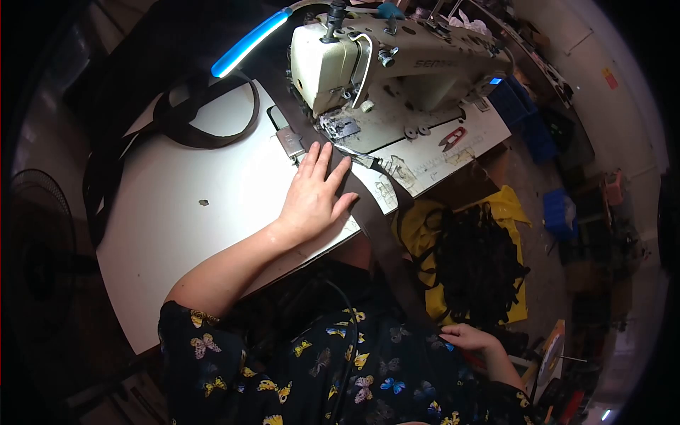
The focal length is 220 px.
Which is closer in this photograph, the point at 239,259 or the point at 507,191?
the point at 239,259

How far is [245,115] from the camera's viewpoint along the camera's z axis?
38.1 centimetres

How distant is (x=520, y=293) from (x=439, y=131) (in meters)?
1.733

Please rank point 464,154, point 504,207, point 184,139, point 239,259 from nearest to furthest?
point 239,259 → point 184,139 → point 464,154 → point 504,207

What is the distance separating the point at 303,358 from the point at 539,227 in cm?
242.6

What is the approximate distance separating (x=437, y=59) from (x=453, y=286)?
120.7 centimetres

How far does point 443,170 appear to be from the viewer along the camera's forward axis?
0.434 meters

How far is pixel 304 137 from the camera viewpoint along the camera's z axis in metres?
0.372

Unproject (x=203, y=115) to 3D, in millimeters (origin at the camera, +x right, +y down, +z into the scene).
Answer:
(-290, -222, 348)

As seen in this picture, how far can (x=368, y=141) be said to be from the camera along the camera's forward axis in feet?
1.335

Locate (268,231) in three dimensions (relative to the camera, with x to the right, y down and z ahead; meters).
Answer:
(-0.104, 0.013, 0.296)

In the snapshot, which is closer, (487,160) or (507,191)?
(487,160)

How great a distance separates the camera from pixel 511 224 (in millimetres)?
1357

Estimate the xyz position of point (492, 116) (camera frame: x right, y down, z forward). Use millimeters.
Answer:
(479, -342, 518)

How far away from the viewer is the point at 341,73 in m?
0.210

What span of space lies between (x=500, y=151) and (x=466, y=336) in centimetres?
99.0

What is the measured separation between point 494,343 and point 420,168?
0.417 meters

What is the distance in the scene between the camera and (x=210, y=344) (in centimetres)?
19.3

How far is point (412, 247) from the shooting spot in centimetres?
115.6

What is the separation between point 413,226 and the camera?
3.865 feet

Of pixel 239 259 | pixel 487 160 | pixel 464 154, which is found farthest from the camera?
pixel 487 160

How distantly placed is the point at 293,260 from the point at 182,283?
7.09 inches
